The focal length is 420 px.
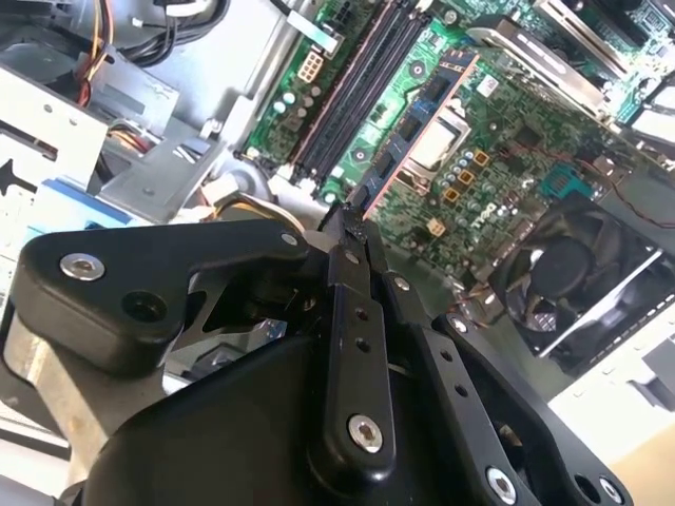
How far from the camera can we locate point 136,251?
0.08m

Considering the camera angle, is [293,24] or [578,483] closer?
[578,483]

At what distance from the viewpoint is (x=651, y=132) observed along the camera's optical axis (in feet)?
1.02

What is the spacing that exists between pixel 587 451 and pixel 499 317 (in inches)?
10.39

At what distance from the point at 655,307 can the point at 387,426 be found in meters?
0.23

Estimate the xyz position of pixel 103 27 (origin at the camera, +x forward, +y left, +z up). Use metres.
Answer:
(0.253, 0.143, 0.138)

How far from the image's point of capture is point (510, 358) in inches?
11.93

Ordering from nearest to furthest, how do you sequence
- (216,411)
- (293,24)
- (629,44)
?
(216,411) < (293,24) < (629,44)

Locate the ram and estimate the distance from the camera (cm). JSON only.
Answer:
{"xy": [413, 129], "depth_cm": 18.0}

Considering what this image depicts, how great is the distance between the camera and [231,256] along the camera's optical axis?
93 millimetres

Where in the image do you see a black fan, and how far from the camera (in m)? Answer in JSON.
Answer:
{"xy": [575, 269], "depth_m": 0.265}

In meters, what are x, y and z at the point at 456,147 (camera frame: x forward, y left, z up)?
(0.326, -0.094, 0.082)

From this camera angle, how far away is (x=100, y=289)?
0.07 metres

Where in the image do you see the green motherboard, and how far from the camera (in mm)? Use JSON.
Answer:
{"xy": [506, 127], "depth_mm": 326}

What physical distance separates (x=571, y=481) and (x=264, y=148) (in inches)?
11.82

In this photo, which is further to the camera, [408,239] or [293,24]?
[408,239]

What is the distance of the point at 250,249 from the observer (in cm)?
9.9

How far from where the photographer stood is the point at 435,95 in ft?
0.59

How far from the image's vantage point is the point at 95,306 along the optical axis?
0.212 feet

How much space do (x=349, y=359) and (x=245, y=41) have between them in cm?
29.8
